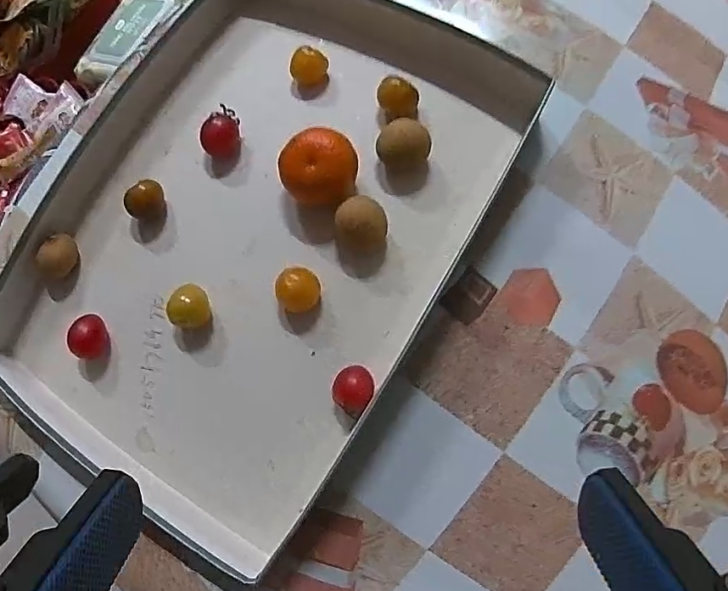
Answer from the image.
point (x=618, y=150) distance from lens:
26.8 centimeters.
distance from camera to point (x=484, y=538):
23.4 centimeters.
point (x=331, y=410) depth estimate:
24.8 centimeters.
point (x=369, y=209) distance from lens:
24.2 centimeters.
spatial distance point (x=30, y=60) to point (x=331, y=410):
54.8 centimeters.
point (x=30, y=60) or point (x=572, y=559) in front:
Point (x=572, y=559).
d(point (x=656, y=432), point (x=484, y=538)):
10.6 centimeters.
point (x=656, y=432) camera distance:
23.7 centimeters.
